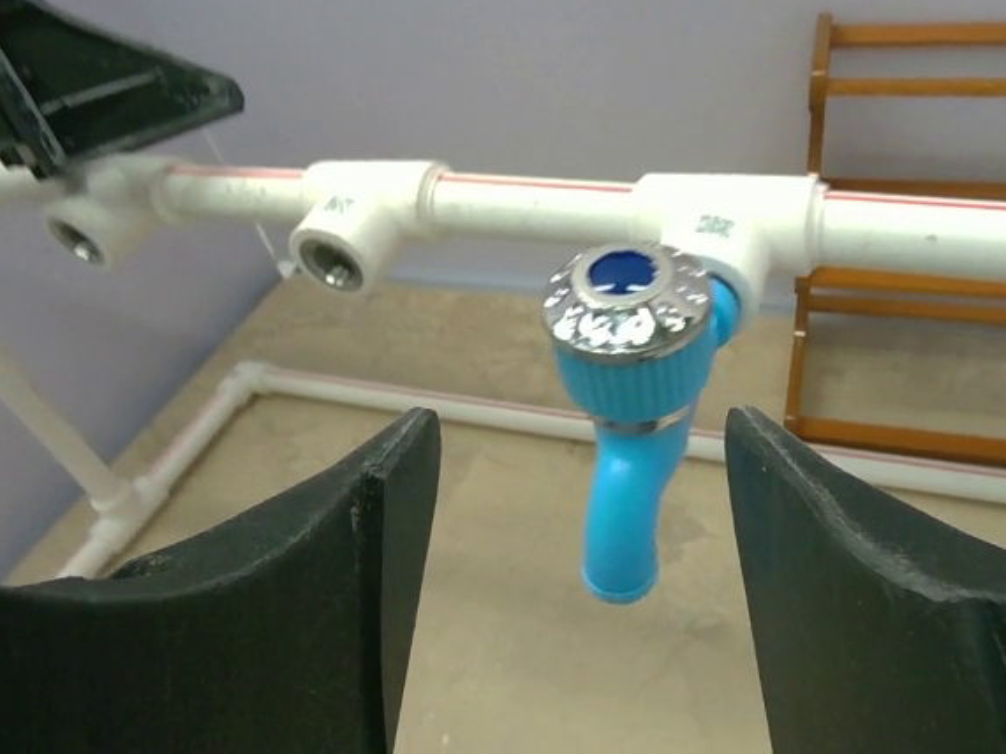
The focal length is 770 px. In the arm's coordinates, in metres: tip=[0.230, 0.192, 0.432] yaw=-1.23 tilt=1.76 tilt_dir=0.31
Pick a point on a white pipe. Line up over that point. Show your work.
White pipe: pixel (534, 191)
Going straight down, the gripper lands at: (629, 608)
Gap right in the picture ≈ -0.024 m
Gap up in the picture ≈ 0.153 m
Picture right, in the arm's axes = (cos(yaw), sin(yaw)) = (cos(-1.23), sin(-1.23)) = (0.334, -0.942)
Picture up, in the arm's axes = (-sin(yaw), cos(yaw)) = (0.942, 0.334)
Move = gap right × picture right + gap up × picture up = -0.024 × (0.334, -0.942) + 0.153 × (0.942, 0.334) = (0.136, 0.074) m
New position = tip + move = (0.230, 0.192) + (0.136, 0.074) = (0.366, 0.266) m
Distance to move = √(0.136² + 0.074²) = 0.155 m
Lined up already (within 0.02 m)? 0.155 ≥ 0.02, so no
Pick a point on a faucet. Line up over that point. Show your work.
Faucet: pixel (626, 388)
Going straight down, the gripper lands at: (629, 608)
Gap right in the picture ≈ 0.008 m
Gap up in the picture ≈ 0.017 m
Picture right, in the arm's axes = (cos(yaw), sin(yaw)) = (cos(-1.23), sin(-1.23)) = (0.334, -0.942)
Picture up, in the arm's axes = (-sin(yaw), cos(yaw)) = (0.942, 0.334)
Move = gap right × picture right + gap up × picture up = 0.008 × (0.334, -0.942) + 0.017 × (0.942, 0.334) = (0.019, -0.002) m
New position = tip + move = (0.230, 0.192) + (0.019, -0.002) = (0.249, 0.190) m
Distance to move = √(0.019² + (-0.002)²) = 0.019 m
Lined up already (within 0.02 m)? 0.019 < 0.02, so yes
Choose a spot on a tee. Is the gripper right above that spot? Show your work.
Tee: pixel (737, 222)
Going straight down, the gripper lands at: (629, 608)
Gap right in the picture ≈ 0.045 m
Gap up in the picture ≈ 0.106 m
Picture right, in the arm's axes = (cos(yaw), sin(yaw)) = (cos(-1.23), sin(-1.23)) = (0.334, -0.942)
Picture up, in the arm's axes = (-sin(yaw), cos(yaw)) = (0.942, 0.334)
Move = gap right × picture right + gap up × picture up = 0.045 × (0.334, -0.942) + 0.106 × (0.942, 0.334) = (0.115, -0.007) m
New position = tip + move = (0.230, 0.192) + (0.115, -0.007) = (0.345, 0.185) m
Distance to move = √(0.115² + (-0.007)²) = 0.115 m
Lined up (within 0.02 m)? 0.115 ≥ 0.02, so no
